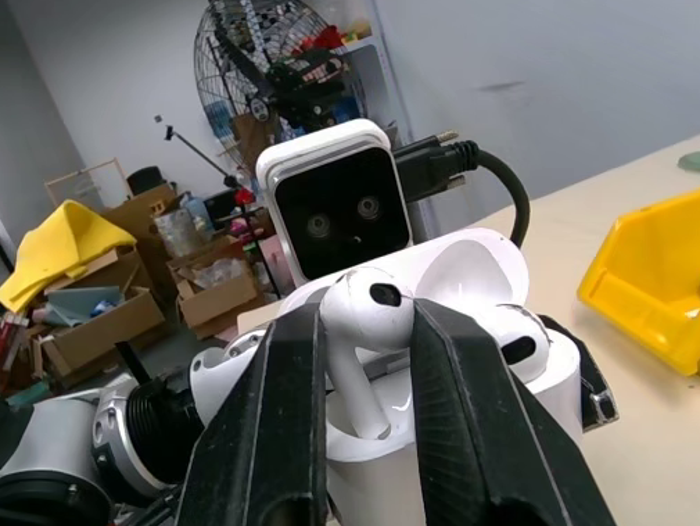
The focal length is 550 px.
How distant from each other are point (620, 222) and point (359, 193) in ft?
0.91

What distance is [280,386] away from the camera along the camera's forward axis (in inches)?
2.70

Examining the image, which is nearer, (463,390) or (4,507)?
(463,390)

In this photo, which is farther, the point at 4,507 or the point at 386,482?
the point at 4,507

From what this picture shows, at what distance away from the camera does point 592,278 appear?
392mm

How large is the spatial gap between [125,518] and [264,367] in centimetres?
26.3

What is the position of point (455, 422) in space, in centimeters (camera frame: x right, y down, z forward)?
(1.3, 1.9, 6.6)

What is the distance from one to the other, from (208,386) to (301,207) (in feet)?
0.37

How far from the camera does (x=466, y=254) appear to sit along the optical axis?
151 millimetres

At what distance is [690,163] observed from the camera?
67.3 cm

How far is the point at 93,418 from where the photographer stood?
0.888 feet

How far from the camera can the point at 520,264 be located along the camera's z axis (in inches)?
5.74

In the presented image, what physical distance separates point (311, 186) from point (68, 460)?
18.7cm

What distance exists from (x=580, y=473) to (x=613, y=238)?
0.37 metres

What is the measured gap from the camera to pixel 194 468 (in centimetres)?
6.0

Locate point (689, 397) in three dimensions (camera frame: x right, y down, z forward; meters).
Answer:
(0.193, 0.077, 0.316)

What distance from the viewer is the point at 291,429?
62 mm

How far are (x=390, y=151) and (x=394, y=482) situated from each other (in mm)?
115

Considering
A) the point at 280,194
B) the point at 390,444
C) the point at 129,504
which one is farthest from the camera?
the point at 129,504

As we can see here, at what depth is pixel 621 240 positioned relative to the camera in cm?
38.8

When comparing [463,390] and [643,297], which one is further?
[643,297]

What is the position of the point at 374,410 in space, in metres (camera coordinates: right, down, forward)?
(0.005, 0.029, 0.106)

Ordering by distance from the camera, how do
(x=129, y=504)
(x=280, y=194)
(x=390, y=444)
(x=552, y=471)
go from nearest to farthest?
(x=552, y=471), (x=390, y=444), (x=280, y=194), (x=129, y=504)
